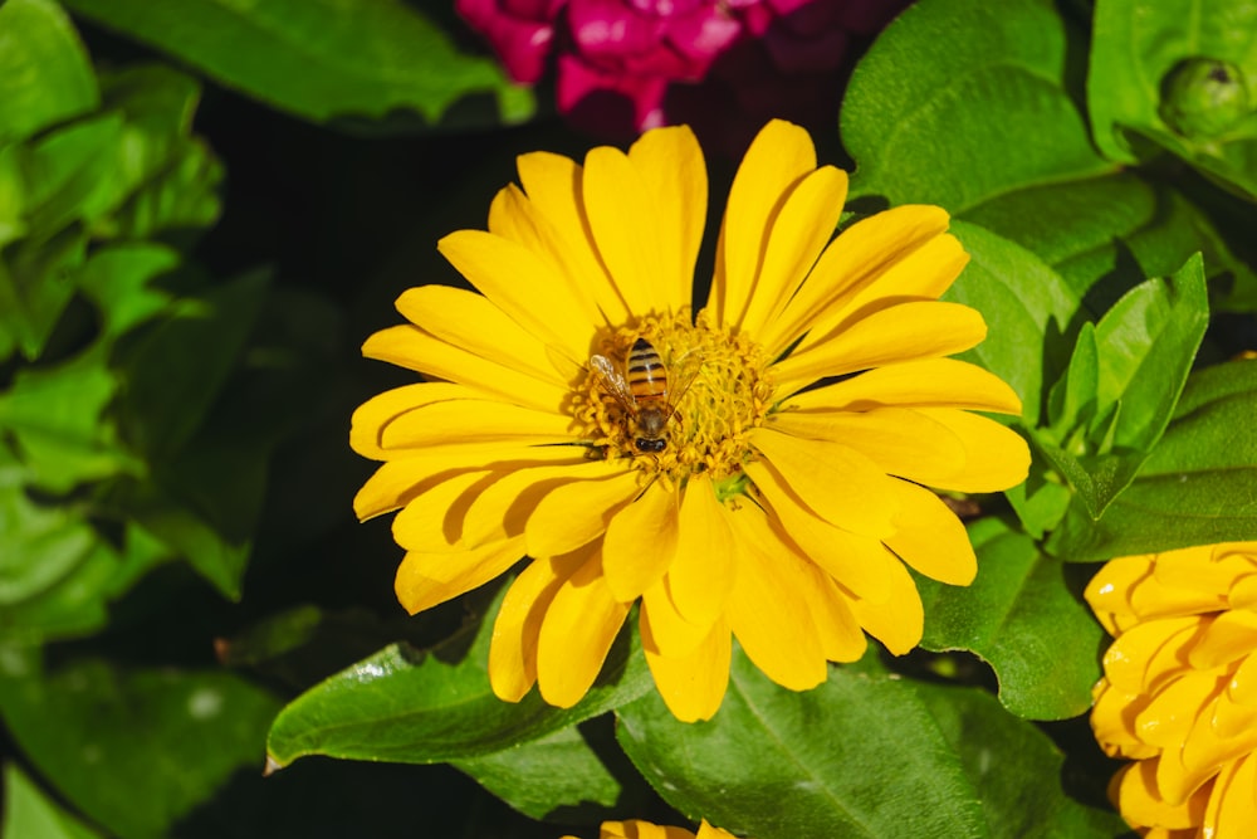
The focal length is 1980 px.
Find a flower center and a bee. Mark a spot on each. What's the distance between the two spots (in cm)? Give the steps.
Flower center: pixel (675, 399), depth: about 25.6 cm
Bee: pixel (644, 393), depth: about 24.8 cm
Gap in the image plane: about 0.4 cm
Depth gap = 25.6 - 24.8 = 0.8 cm
Total distance = sqrt(gap in the image plane^2 + depth gap^2) = sqrt(0.4^2 + 0.8^2) = 0.9 cm
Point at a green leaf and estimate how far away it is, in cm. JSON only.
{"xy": [436, 706], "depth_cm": 24.8}
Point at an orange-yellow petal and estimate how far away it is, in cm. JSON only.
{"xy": [884, 341], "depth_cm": 23.3}
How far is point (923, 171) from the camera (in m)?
0.258
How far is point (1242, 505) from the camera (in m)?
0.234
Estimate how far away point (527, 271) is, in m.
0.242
